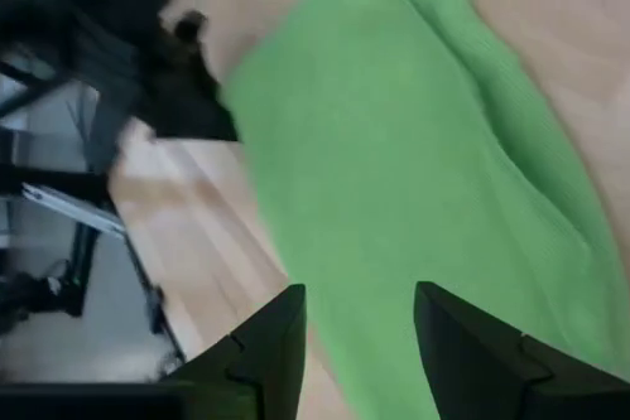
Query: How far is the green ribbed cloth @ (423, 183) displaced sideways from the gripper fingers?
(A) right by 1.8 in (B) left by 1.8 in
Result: (A)
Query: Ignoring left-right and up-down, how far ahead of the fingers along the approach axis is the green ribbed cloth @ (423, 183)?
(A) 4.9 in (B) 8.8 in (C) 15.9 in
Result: (A)
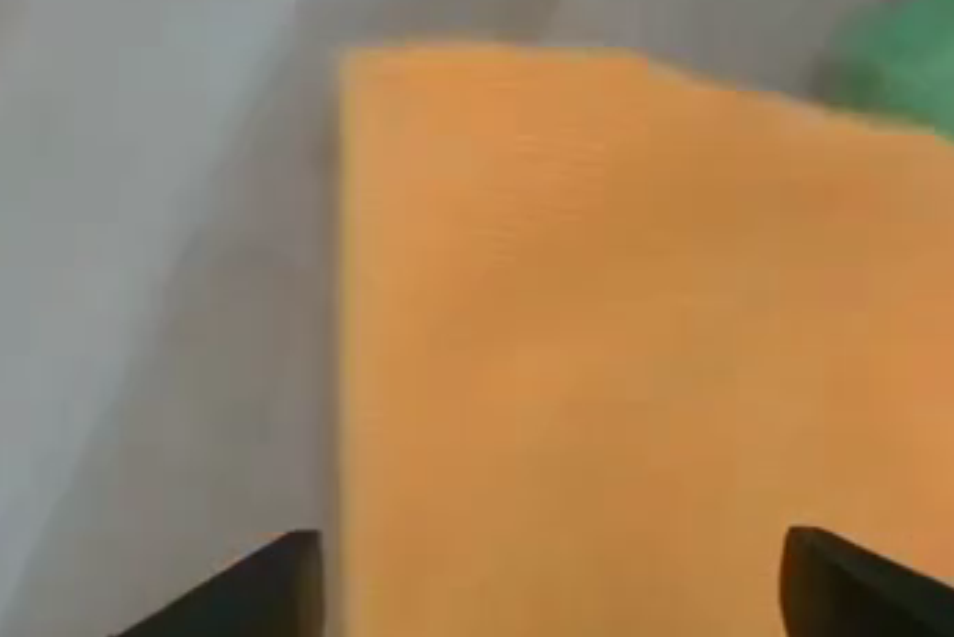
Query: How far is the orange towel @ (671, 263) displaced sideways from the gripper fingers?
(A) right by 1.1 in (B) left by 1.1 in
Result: (A)
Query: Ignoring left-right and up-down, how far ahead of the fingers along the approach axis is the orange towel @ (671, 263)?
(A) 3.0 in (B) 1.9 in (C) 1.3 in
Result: (A)
